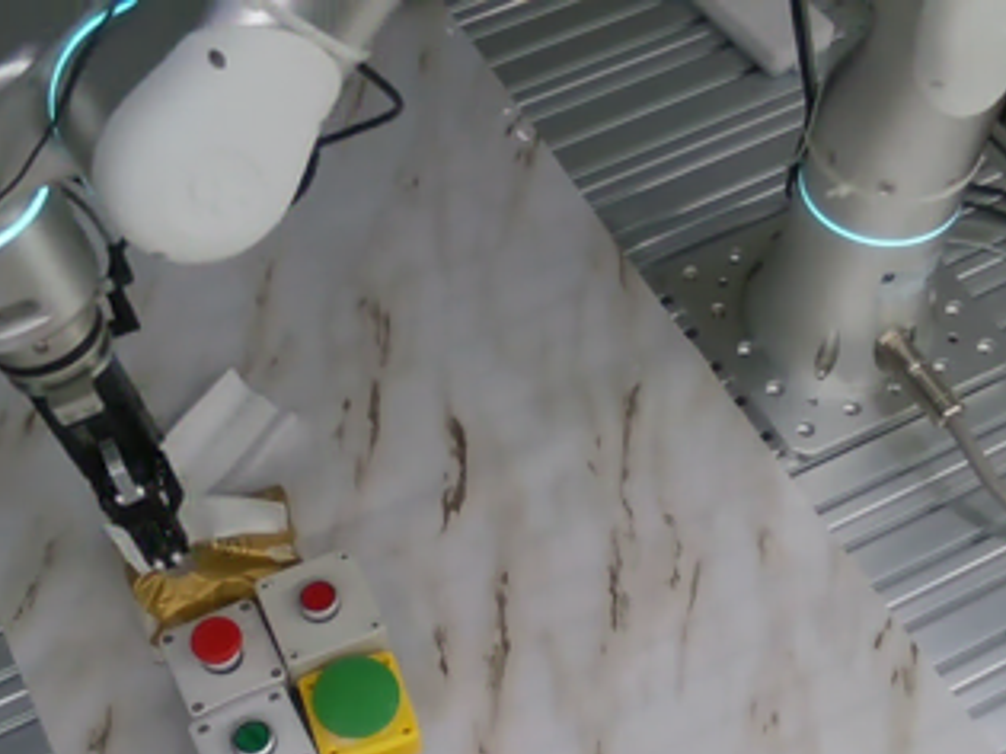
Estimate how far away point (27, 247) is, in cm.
78.1
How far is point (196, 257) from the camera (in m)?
0.70
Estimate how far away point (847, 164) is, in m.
1.04
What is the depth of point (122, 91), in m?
0.65
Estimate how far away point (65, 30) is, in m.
0.68
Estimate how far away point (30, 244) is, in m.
0.78
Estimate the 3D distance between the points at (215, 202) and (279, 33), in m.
0.08
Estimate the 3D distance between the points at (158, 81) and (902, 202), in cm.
60.0
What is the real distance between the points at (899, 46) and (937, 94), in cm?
4.2
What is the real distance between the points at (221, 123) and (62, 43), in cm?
9.6
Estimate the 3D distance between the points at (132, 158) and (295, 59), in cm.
8.4
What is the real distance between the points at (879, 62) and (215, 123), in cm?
51.1
